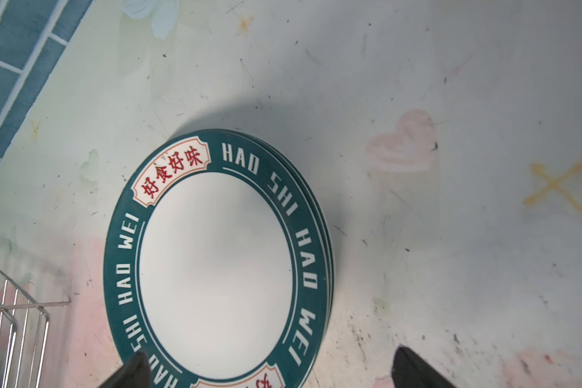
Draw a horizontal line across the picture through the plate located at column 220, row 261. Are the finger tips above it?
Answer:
No.
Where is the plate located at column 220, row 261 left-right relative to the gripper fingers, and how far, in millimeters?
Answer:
About 34 millimeters left, I think.
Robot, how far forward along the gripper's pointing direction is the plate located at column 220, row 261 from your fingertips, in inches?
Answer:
About 3.5 inches, forward only.
